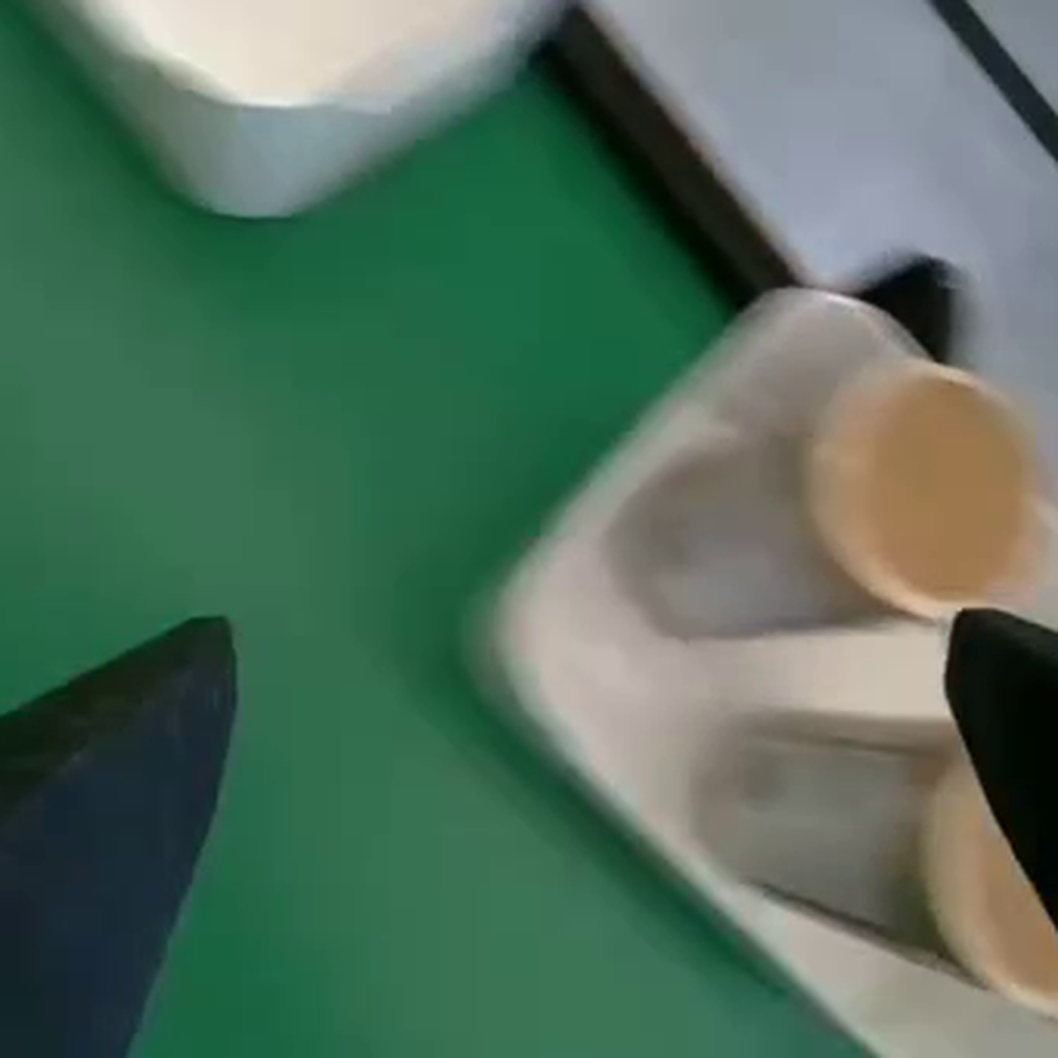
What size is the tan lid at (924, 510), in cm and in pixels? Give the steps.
Actual size: about 5.8 cm
Edge pixels: (924, 361), (924, 615)
Size in pixels = 615 - 361 = 254 px
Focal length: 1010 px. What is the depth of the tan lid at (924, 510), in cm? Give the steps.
Distance from the camera = focal length * actual size / size in pixels = 1010 * 5.8 / 254 = 23.1 cm
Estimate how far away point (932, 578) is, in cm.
22.1
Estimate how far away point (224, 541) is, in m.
0.292
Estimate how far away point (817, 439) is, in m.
0.227
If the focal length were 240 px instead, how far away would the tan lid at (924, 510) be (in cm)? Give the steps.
Distance from the camera = focal length * actual size / size in pixels = 240 * 5.8 / 254 = 5.5 cm
